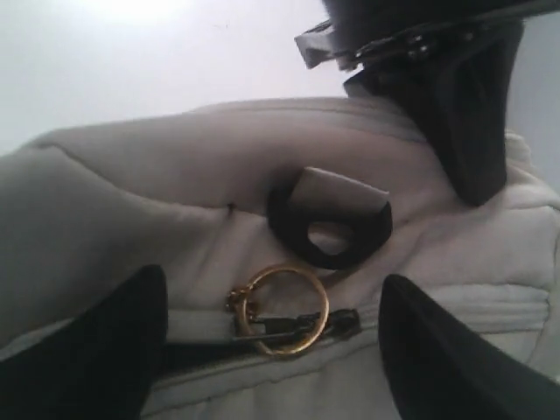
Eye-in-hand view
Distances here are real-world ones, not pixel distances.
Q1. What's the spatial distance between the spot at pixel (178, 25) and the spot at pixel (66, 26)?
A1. 100 mm

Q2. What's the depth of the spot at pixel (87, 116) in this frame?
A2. 311 mm

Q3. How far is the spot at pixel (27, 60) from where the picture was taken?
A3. 312 mm

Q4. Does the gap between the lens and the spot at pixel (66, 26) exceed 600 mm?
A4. no

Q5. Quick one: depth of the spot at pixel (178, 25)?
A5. 408 mm

